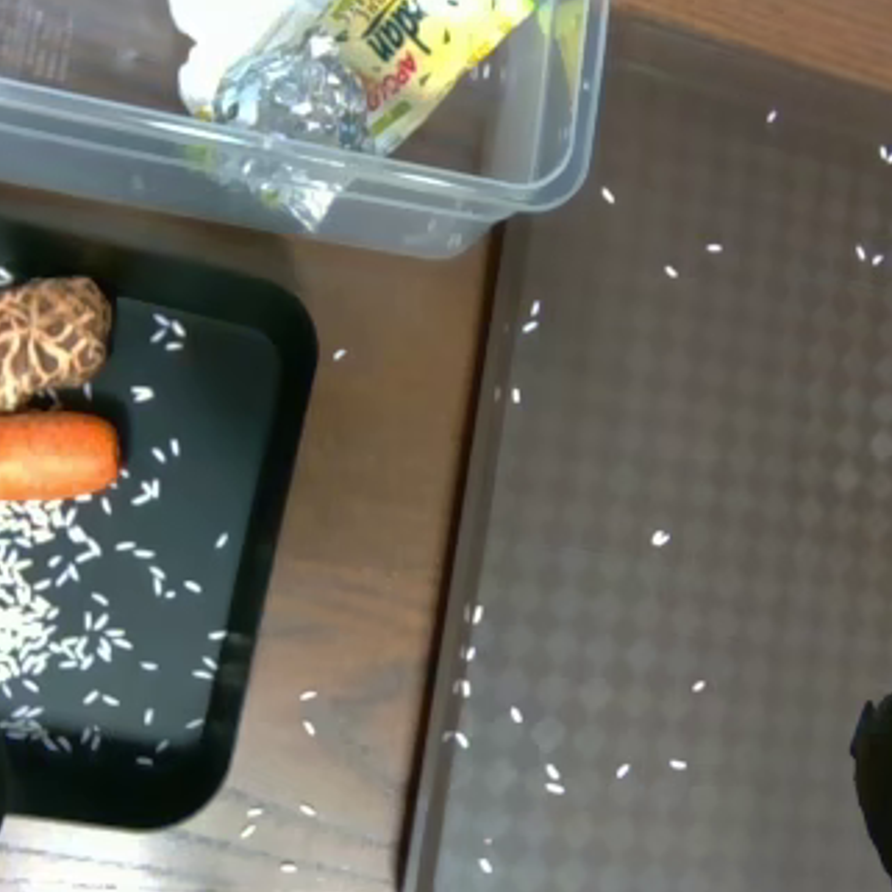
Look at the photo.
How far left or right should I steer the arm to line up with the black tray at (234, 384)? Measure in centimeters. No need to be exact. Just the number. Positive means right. -8
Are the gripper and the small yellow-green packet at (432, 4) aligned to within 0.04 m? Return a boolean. false
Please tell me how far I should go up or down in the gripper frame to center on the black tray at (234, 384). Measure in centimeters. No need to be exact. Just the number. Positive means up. -6
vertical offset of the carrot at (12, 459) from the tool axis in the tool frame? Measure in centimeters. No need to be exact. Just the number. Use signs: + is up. -7
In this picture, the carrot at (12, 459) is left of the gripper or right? left
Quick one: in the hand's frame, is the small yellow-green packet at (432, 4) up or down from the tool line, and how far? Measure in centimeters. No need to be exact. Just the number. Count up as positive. 7
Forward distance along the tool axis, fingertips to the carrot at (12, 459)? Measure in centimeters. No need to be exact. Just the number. 19
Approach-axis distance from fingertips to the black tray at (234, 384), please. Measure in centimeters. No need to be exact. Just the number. 24
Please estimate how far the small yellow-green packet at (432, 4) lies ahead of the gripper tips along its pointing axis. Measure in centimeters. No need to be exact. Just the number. 30
